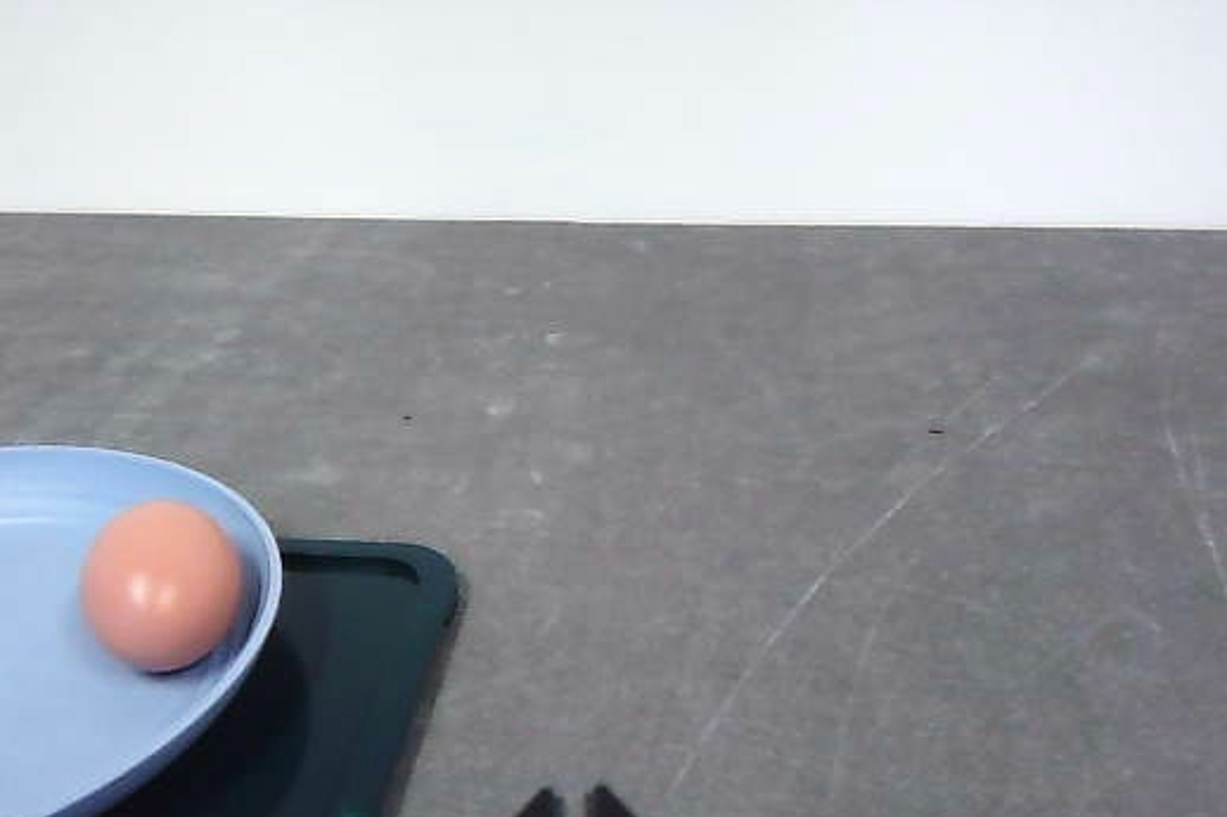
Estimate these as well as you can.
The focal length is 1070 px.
Q1. Would a 1 inch slot accommodate the egg widthwise? Reply YES or NO.
A1. NO

Q2. Find the distance between the egg and the camera. (Unit: inches)
A2. 11.5 inches

